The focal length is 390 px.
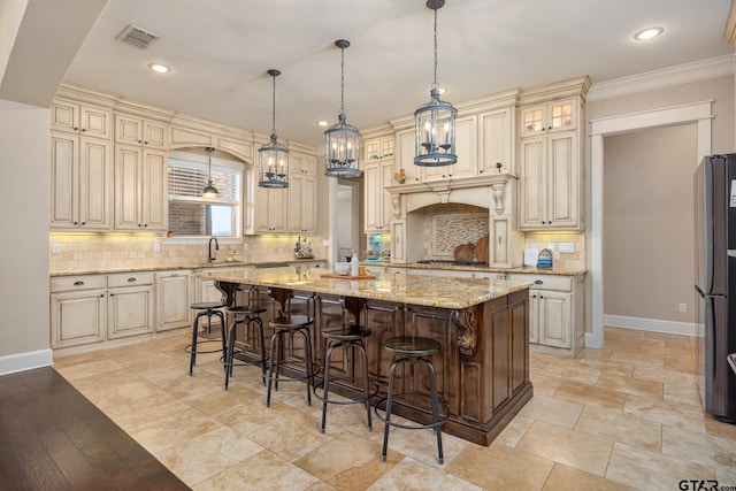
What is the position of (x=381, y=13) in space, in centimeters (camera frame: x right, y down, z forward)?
(10, -178, 299)

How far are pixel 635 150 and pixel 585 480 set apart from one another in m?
4.98

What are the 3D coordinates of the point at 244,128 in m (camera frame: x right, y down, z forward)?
(-1.90, -1.81, 6.01)

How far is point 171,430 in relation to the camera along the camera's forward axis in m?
2.51

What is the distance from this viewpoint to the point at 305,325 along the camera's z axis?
9.63 ft

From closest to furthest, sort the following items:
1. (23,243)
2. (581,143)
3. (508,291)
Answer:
(508,291), (23,243), (581,143)

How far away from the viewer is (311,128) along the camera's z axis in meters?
6.02

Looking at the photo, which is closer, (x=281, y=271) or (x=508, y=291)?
(x=508, y=291)

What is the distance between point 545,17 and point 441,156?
152 centimetres

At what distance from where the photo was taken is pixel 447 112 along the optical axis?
108 inches

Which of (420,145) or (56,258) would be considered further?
(56,258)

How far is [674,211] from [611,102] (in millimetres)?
1933

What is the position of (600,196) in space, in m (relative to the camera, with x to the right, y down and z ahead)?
(2.59, -0.55, 4.34)

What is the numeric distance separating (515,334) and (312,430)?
5.15 ft

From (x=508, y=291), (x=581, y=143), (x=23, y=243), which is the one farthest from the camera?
(x=581, y=143)

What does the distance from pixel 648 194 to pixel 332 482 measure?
5.58m

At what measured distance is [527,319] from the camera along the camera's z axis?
3061 millimetres

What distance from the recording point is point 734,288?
2.54 meters

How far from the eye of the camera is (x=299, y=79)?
4.24 m

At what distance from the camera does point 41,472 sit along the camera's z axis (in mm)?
1856

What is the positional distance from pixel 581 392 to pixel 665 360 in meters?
1.52

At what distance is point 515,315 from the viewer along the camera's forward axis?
2834 millimetres

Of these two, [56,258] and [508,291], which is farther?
[56,258]
